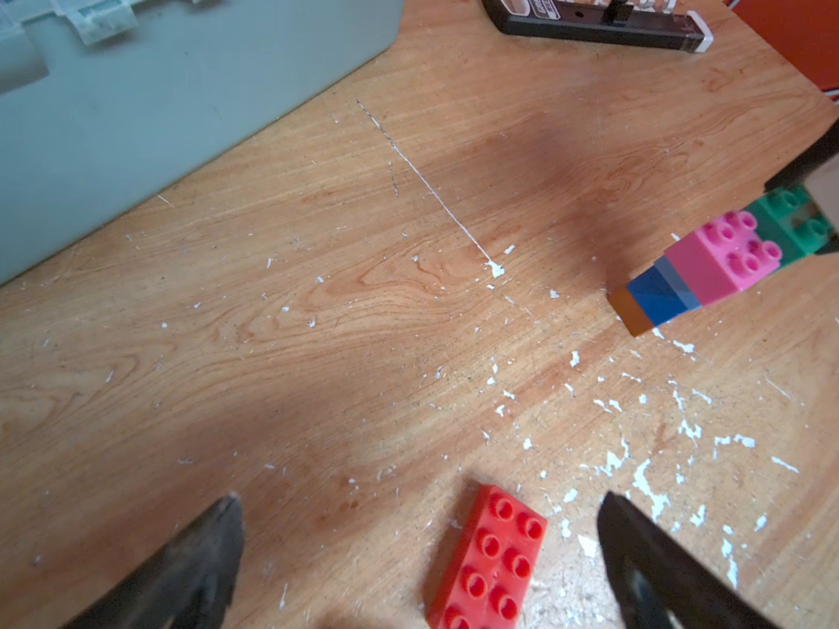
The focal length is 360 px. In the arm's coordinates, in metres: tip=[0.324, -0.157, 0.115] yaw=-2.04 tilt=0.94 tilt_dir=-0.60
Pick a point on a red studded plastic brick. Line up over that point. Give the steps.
Red studded plastic brick: pixel (476, 607)
Where the gripper would land: (382, 506)
Offset right in the picture ≈ 0.042 m
Offset up in the picture ≈ -0.037 m
Picture right, in the arm's axes = (cos(yaw), sin(yaw)) = (cos(-2.04), sin(-2.04)) = (-0.452, -0.892)
Picture up, in the arm's axes = (-sin(yaw), cos(yaw)) = (0.892, -0.452)
Move = offset right × picture right + offset up × picture up = 0.042 × (-0.452, -0.892) + (-0.037) × (0.892, -0.452) = (-0.052, -0.021) m
New position = tip + move = (0.324, -0.157) + (-0.052, -0.021) = (0.272, -0.178) m
Distance to move = √((-0.052)² + (-0.021)²) = 0.056 m
Lined up before moving (within 0.02 m)? 0.056 ≥ 0.02, so no
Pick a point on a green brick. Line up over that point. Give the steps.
Green brick: pixel (792, 223)
Where the gripper would land: (382, 506)
Offset right in the picture ≈ 0.202 m
Offset up in the picture ≈ 0.124 m
Picture right, in the arm's axes = (cos(yaw), sin(yaw)) = (cos(-2.04), sin(-2.04)) = (-0.452, -0.892)
Picture up, in the arm's axes = (-sin(yaw), cos(yaw)) = (0.892, -0.452)
Move = offset right × picture right + offset up × picture up = 0.202 × (-0.452, -0.892) + 0.124 × (0.892, -0.452) = (0.019, -0.236) m
New position = tip + move = (0.324, -0.157) + (0.019, -0.236) = (0.343, -0.393) m
Distance to move = √(0.019² + (-0.236)²) = 0.237 m
Lined up before moving (within 0.02 m)? 0.237 ≥ 0.02, so no
